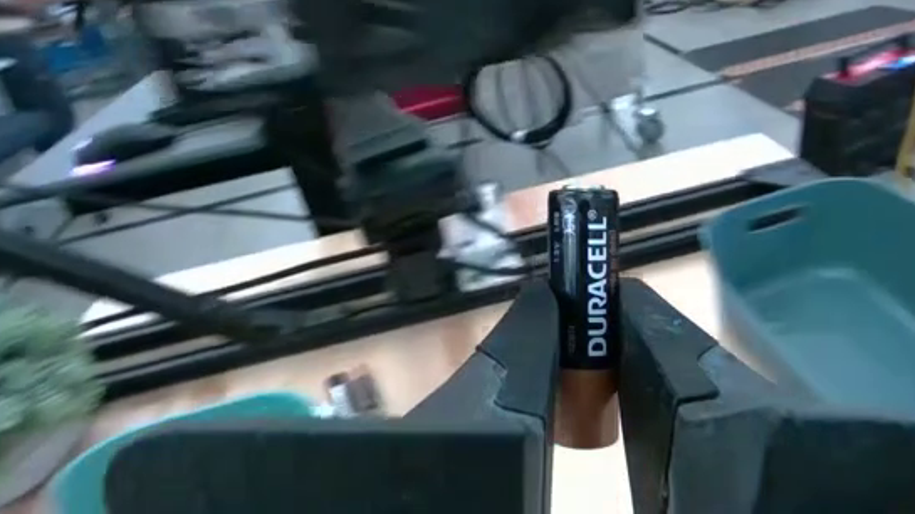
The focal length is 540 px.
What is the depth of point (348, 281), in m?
0.492
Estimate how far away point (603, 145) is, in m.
2.478
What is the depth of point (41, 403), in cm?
33.5
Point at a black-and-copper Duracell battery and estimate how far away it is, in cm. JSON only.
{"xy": [581, 220], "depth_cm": 9.5}
